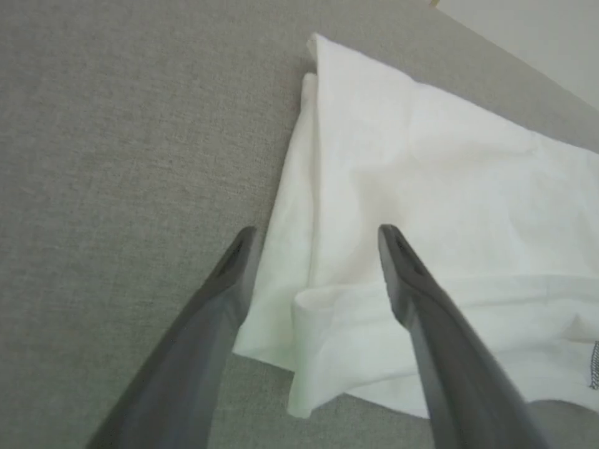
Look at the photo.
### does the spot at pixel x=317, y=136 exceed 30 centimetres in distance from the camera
no

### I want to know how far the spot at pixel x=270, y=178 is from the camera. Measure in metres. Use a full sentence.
Seen from the camera, the spot at pixel x=270, y=178 lies at a depth of 0.17 metres.

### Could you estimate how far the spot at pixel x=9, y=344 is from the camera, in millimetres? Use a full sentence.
The camera is separated from the spot at pixel x=9, y=344 by 108 millimetres.

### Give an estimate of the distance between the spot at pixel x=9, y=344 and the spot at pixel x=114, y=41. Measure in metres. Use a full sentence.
Taking depth into account, the spot at pixel x=9, y=344 and the spot at pixel x=114, y=41 are 0.15 metres apart.

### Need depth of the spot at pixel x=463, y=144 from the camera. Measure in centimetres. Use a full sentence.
The camera sees the spot at pixel x=463, y=144 at a depth of 23 centimetres.

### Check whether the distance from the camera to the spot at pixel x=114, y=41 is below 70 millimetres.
no

